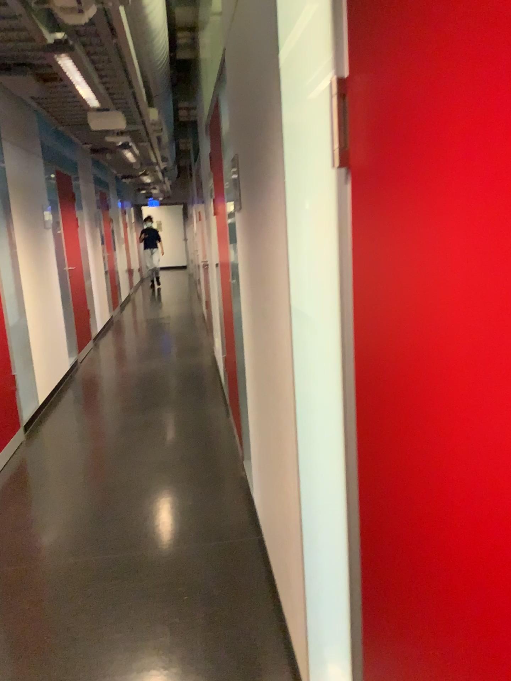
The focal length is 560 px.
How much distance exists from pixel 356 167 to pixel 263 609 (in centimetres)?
186

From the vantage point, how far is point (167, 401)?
4664 mm

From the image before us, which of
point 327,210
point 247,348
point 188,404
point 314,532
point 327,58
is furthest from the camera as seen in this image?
point 188,404

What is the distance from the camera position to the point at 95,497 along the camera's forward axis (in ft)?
10.1

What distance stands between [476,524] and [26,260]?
454cm

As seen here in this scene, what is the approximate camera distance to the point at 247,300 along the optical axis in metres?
1.95

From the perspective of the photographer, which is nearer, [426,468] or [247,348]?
[426,468]

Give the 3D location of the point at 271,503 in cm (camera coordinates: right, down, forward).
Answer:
(7, 65, 215)

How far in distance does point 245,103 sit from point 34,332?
3046 millimetres

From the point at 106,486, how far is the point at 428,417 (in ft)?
9.54

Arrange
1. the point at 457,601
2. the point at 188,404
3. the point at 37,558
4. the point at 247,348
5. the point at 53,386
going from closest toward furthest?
1. the point at 457,601
2. the point at 247,348
3. the point at 37,558
4. the point at 188,404
5. the point at 53,386

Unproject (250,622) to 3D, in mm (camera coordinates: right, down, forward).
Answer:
(-15, 1056, 2059)

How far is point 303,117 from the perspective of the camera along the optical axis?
1.08m

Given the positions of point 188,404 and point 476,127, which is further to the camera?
point 188,404

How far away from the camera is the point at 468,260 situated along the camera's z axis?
1.62ft

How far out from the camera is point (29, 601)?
2.25 m

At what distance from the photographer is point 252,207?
174cm

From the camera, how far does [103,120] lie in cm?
416

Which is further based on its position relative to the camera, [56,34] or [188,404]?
[188,404]

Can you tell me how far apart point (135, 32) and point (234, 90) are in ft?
4.22

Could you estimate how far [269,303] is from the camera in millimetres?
1745

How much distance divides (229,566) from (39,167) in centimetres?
381

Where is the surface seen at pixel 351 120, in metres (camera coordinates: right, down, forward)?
(0.13, -0.29, 0.78)
